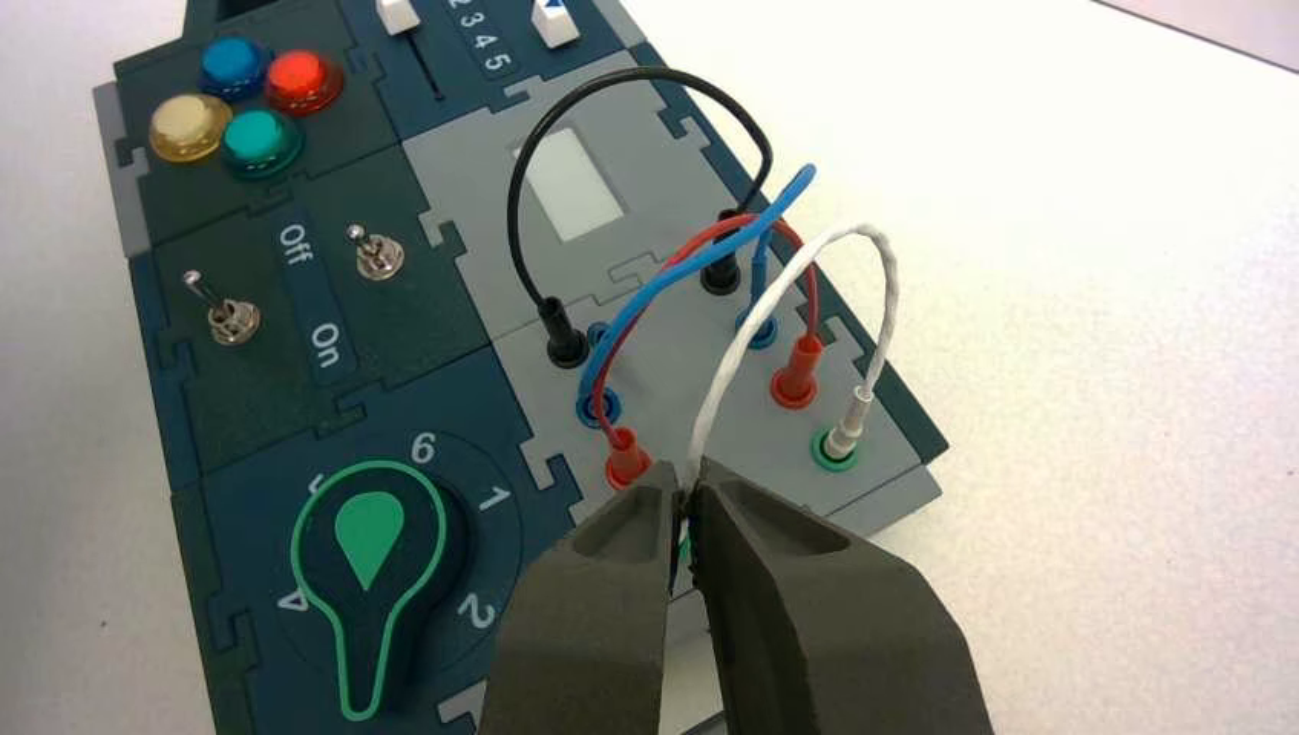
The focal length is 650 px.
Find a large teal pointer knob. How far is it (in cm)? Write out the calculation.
Position in the image: (376, 550)
Opposite edges: (291, 545), (425, 617)
Size in the image = √((425 - 291)² + (617 - 545)²) = 152 px
Actual size ≈ 4.0 cm
Depth = focal length × actual size / size in the image = 650 × 4.0 / 152 = 17.1 cm
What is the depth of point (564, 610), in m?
0.074
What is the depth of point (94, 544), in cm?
28.3
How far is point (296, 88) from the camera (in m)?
0.256
